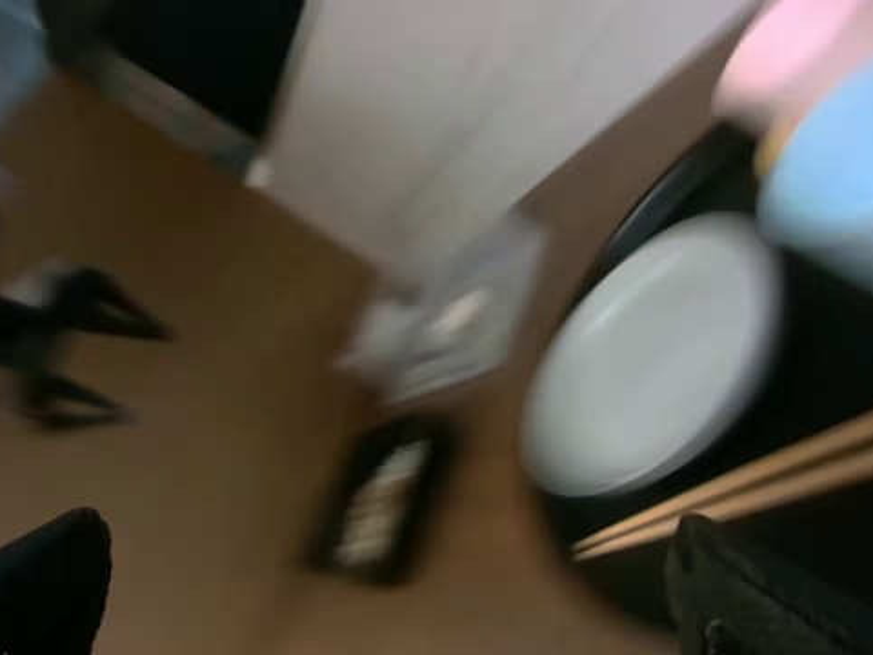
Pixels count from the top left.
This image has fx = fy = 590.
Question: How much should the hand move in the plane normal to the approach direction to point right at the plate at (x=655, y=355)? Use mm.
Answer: You'd move 171 mm right and 103 mm down.

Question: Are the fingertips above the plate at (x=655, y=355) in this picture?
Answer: No.

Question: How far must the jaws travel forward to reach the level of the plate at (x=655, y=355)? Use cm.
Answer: The plate at (x=655, y=355) is 26 cm ahead.

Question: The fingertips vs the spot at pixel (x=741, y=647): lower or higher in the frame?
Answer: The fingertips are higher in the frame.

